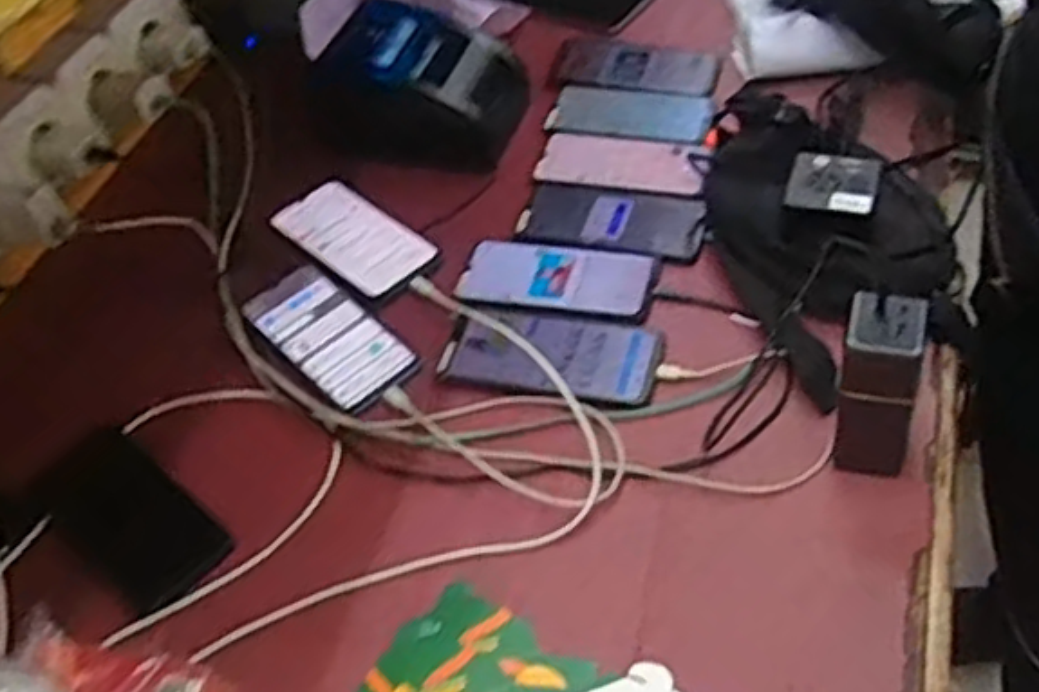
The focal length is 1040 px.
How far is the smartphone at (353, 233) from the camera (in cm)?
92.2
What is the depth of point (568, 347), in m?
0.81
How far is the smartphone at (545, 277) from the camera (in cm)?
87.1
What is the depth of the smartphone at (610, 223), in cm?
91.2
